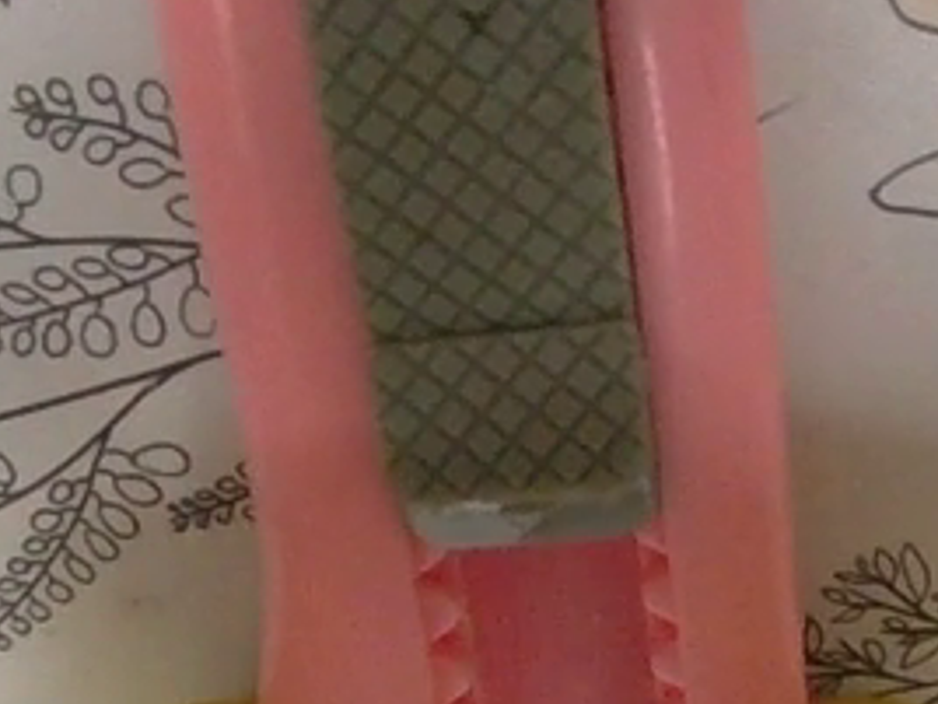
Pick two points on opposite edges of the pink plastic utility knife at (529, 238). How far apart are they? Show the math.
True size: about 2.7 cm
Edge pixels: (213, 269), (760, 216)
Apparent size = sqrt((760 - 213)^2 + (269 - 216)^2) = 550 px
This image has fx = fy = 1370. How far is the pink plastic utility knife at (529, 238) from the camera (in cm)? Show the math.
Depth = focal length * true size / apparent size = 1370 * 2.7 / 550 = 6.7 cm
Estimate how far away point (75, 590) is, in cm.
8.8
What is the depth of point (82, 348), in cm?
8.2
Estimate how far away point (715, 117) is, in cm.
6.4
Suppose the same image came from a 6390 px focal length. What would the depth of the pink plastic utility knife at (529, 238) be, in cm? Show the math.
Depth = focal length * true size / apparent size = 6390 * 2.7 / 550 = 31.4 cm
